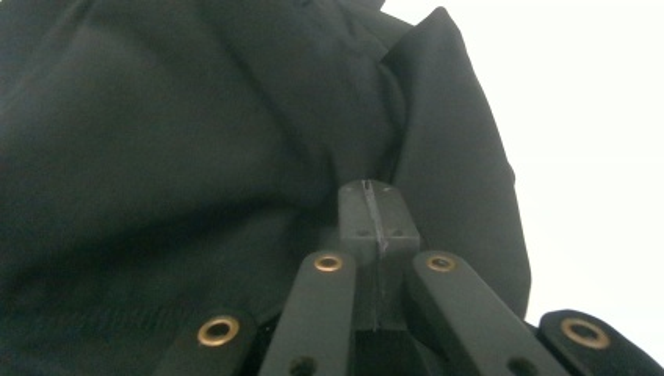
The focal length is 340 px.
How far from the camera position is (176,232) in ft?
0.384

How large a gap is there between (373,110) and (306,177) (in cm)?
4.6

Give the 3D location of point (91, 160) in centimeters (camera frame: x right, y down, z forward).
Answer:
(-7.9, -0.9, 11.0)

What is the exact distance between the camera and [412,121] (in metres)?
0.146

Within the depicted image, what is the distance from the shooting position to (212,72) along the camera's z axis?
13.9cm

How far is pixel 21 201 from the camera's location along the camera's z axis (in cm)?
9.7

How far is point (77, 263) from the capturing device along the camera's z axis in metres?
0.104

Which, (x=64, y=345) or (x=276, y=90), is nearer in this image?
(x=64, y=345)

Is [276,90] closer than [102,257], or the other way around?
[102,257]

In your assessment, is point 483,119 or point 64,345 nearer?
point 64,345

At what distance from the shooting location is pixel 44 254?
9.8 centimetres

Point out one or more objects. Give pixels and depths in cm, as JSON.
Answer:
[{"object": "black cloth", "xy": [194, 133], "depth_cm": 13.1}]

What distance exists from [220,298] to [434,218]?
8.5 cm

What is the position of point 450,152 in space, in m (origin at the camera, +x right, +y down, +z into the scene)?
(0.051, -0.016, 0.148)

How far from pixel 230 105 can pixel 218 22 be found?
0.036 metres

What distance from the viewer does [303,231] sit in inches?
5.16

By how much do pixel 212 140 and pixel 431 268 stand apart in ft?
0.321

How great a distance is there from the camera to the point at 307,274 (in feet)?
0.227
